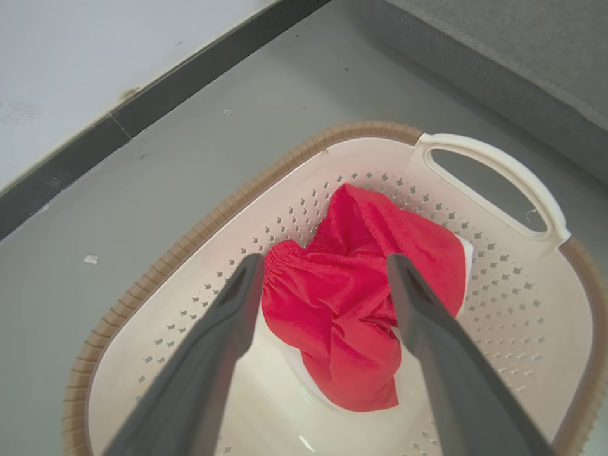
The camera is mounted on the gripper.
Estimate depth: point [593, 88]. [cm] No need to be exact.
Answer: Somewhere near 23 cm.
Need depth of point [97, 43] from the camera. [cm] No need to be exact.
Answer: Depth: 32 cm.
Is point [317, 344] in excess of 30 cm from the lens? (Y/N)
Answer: N
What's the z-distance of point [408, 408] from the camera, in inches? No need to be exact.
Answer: The depth is 11 in.
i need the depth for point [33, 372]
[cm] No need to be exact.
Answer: About 31 cm.
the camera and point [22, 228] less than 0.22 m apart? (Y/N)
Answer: N
